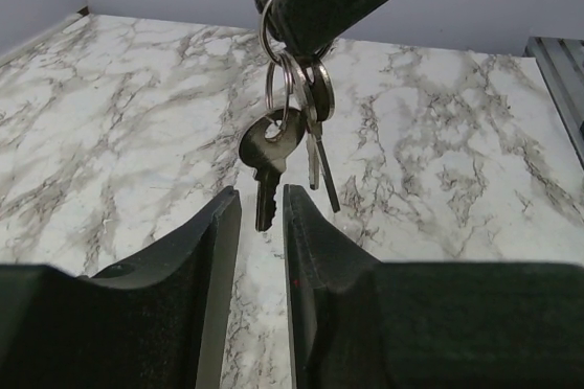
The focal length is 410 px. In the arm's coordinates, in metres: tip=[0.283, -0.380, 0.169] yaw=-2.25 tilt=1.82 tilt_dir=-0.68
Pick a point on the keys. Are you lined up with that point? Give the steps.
Keys: at (273, 149)
Going straight down, the gripper lands at: (274, 386)
Error right in the picture ≈ 0.007 m
Error up in the picture ≈ -0.024 m (measured in the arm's xy plane; from this camera angle, the point appears above the landing spot)
Picture right, in the arm's axes = (cos(yaw), sin(yaw)) = (cos(-2.25), sin(-2.25)) = (-0.628, -0.778)
Picture up, in the arm's axes = (-sin(yaw), cos(yaw)) = (0.778, -0.628)
Move = error right · picture right + error up · picture up = 0.007 · (-0.628, -0.778) + (-0.024) · (0.778, -0.628) = (-0.023, 0.010) m
Target = tip + move = (0.283, -0.380) + (-0.023, 0.010) = (0.260, -0.370) m
Distance to move = √((-0.023)² + 0.010²) = 0.025 m
Lined up (within 0.02 m)? 0.025 ≥ 0.02, so no
